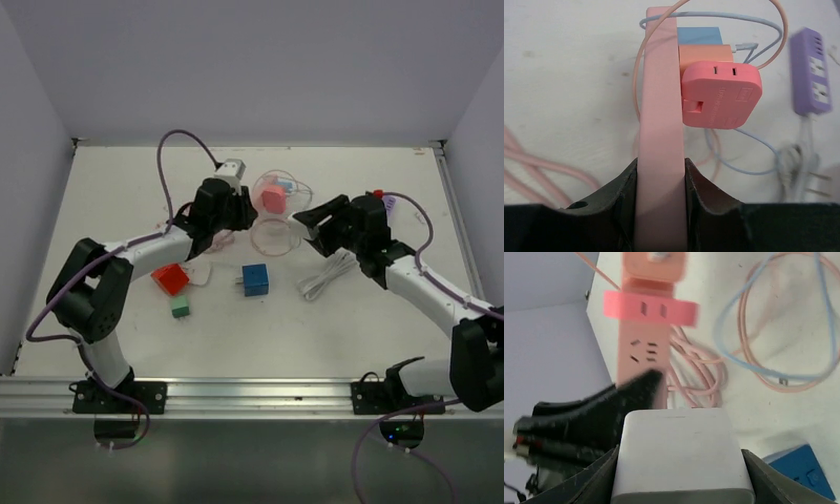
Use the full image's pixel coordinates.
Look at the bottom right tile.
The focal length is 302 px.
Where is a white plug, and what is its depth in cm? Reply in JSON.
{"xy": [681, 488], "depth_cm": 10.7}
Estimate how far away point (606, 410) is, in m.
0.24
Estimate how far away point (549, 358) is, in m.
0.79
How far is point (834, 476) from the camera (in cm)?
26.8
